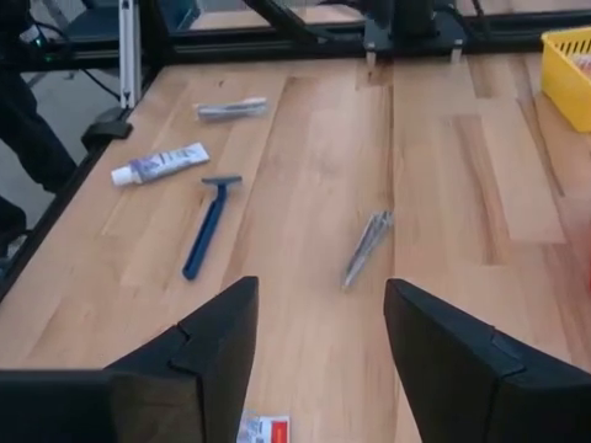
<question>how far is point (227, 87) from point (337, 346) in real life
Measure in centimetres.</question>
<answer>Estimated: 38.3 cm.</answer>
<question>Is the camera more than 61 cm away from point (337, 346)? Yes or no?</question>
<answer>no</answer>
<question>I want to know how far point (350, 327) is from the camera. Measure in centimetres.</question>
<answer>29.0 cm, roughly.</answer>
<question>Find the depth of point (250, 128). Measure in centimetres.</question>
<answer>Estimated at 46.4 cm.</answer>
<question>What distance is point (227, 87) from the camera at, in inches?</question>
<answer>I'd say 20.9 in.</answer>
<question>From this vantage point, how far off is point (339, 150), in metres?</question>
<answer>It's about 0.421 m away.</answer>
